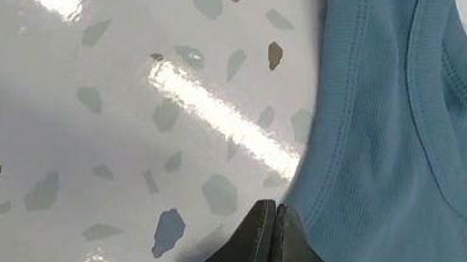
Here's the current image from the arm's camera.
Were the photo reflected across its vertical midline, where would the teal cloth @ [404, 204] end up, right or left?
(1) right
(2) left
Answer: 2
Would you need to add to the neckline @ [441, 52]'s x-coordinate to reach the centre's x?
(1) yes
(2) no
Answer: 2
